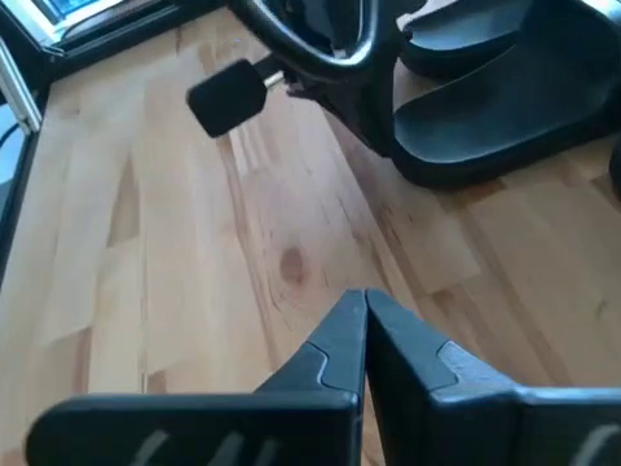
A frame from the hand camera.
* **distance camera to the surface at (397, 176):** 12 inches
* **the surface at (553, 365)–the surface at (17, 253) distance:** 17 inches
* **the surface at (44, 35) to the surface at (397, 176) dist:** 21 inches
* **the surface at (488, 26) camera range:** 14 inches
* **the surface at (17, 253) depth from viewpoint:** 15 inches
